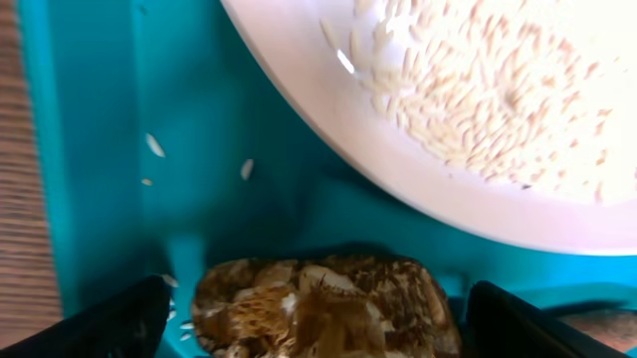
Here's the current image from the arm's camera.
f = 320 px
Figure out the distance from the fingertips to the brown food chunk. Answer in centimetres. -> 1.4 centimetres
